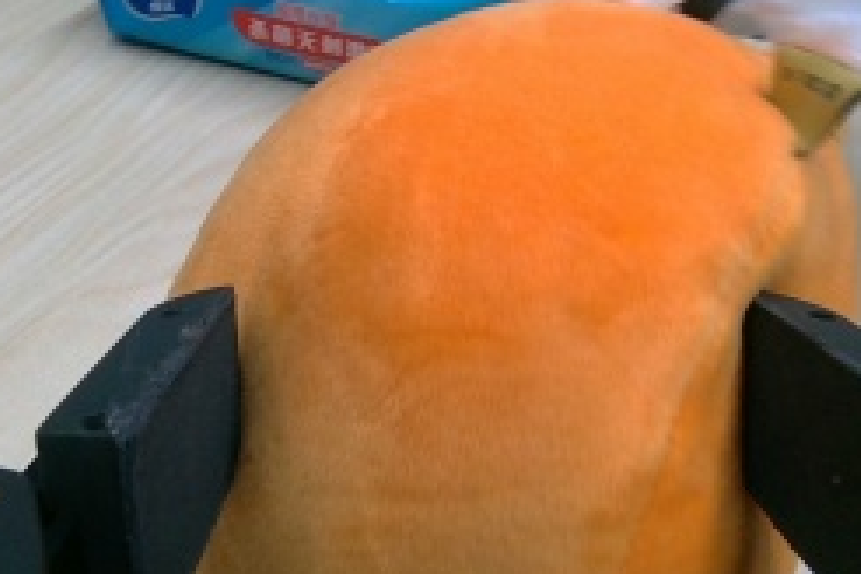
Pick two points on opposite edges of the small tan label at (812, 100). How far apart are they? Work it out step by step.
Real size ≈ 1.1 cm
Opposite edges: (774, 68), (841, 124)
Size in pixels = √((841 - 774)² + (124 - 68)²) = 87 px
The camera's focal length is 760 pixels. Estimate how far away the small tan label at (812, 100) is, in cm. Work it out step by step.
Distance from the camera = focal length × real size / size in pixels = 760 × 1.1 / 87 = 9.6 cm
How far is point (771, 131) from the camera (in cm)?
9.2
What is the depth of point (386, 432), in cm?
8.1
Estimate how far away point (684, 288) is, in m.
0.083
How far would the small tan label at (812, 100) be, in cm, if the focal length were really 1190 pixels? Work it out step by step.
Distance from the camera = focal length × real size / size in pixels = 1190 × 1.1 / 87 = 15.0 cm
